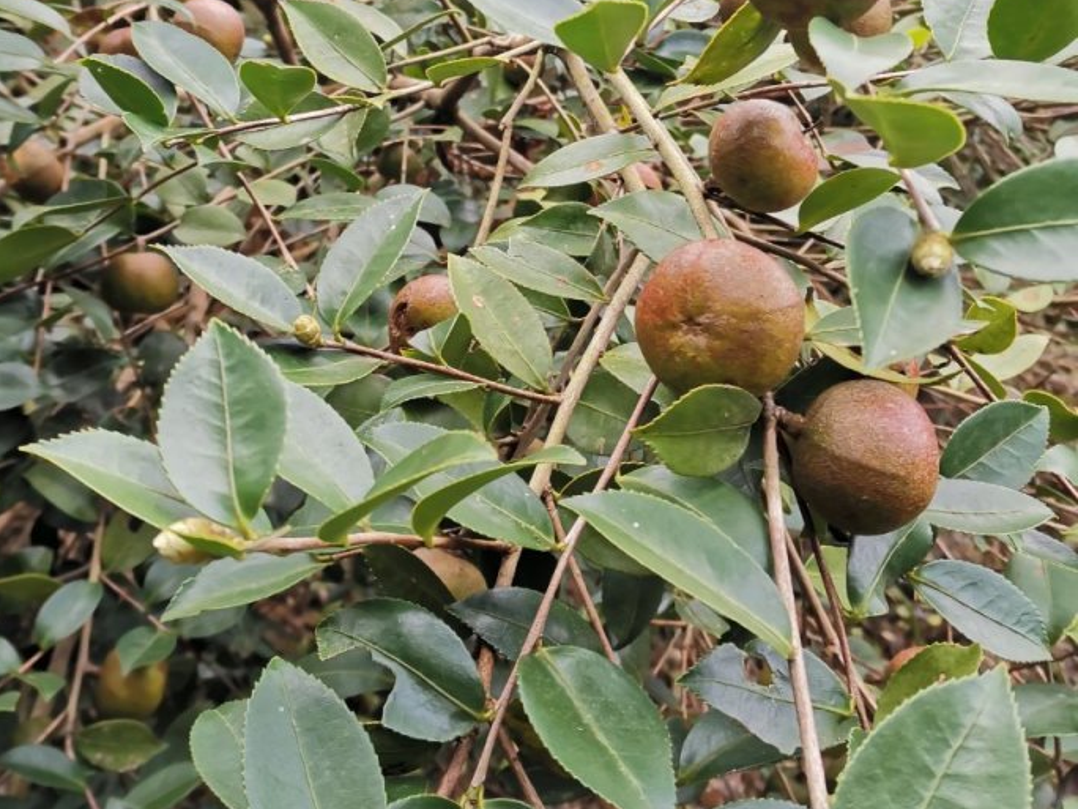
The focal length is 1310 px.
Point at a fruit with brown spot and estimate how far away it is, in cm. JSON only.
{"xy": [721, 317], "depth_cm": 26.6}
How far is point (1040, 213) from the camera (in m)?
0.256
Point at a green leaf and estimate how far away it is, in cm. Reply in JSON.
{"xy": [317, 801], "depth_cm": 25.1}
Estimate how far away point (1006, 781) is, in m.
0.216
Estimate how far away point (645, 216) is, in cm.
31.7
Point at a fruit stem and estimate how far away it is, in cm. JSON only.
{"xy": [669, 153], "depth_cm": 29.4}
